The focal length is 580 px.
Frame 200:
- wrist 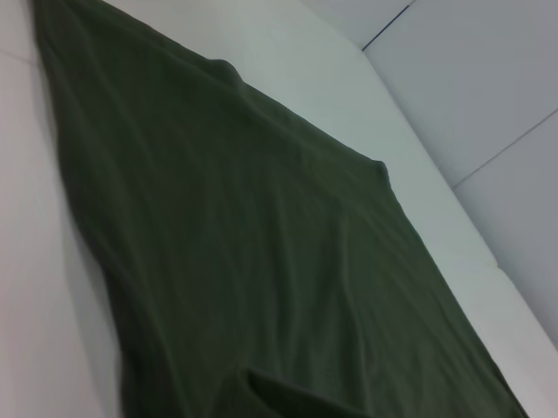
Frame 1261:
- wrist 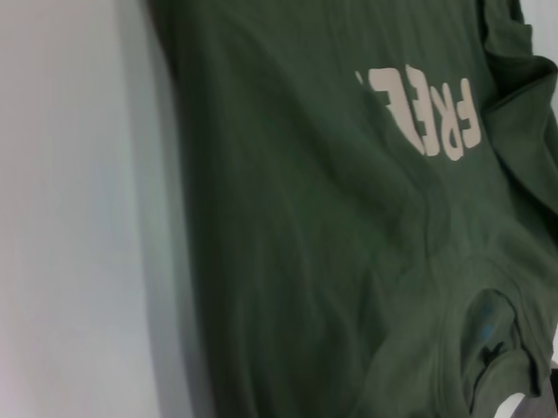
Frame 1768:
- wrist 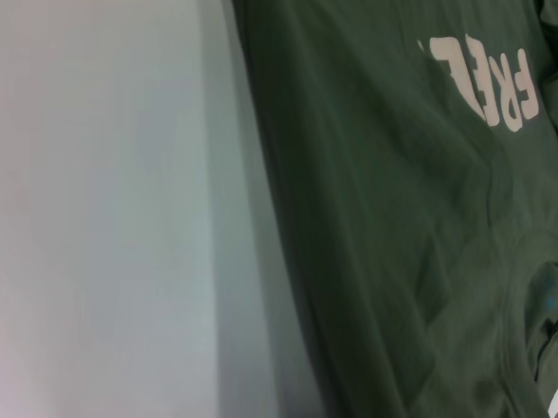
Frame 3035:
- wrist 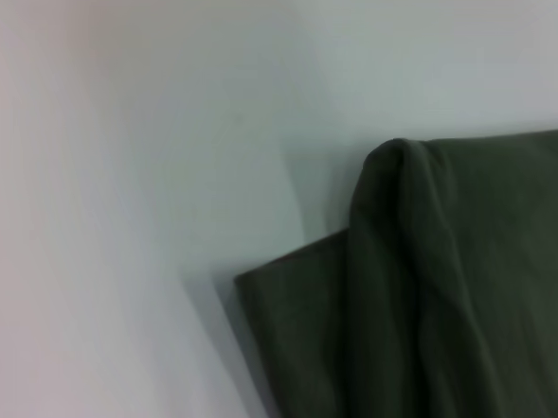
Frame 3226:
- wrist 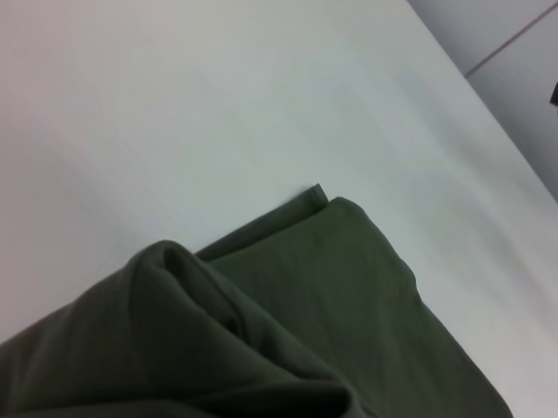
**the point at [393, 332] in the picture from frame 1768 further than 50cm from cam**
no

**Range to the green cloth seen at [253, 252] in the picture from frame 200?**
42.0cm

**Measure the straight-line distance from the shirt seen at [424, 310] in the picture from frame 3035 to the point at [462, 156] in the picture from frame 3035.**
8.2cm

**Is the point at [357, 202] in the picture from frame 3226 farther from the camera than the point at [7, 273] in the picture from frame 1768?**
yes

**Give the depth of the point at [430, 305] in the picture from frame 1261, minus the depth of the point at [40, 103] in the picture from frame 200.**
-5.6cm

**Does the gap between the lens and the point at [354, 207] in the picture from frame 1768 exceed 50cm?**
no

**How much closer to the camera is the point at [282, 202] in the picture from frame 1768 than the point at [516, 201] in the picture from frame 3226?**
54.0cm

